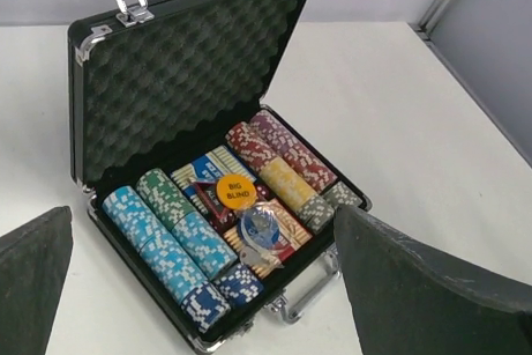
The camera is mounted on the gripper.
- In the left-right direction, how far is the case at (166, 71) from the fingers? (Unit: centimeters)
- 3.8 cm to the left
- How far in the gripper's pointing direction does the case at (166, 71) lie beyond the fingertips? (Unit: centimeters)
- roughly 27.4 cm
